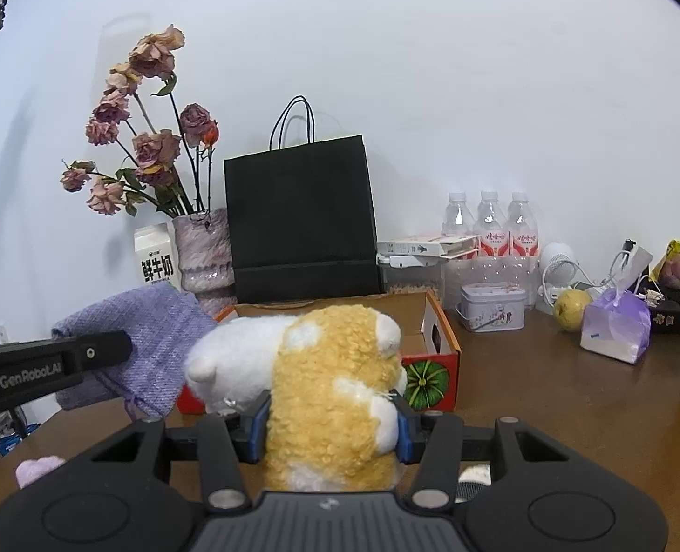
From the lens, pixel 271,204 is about 22.3 inches away.
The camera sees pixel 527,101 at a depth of 21.6 inches.
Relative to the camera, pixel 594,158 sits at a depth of 21.5 inches.
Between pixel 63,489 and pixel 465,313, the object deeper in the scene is pixel 465,313.
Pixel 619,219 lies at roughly 22.0 inches from the camera.
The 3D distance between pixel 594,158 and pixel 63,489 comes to 32.4 inches.
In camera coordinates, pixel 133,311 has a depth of 7.3 inches.
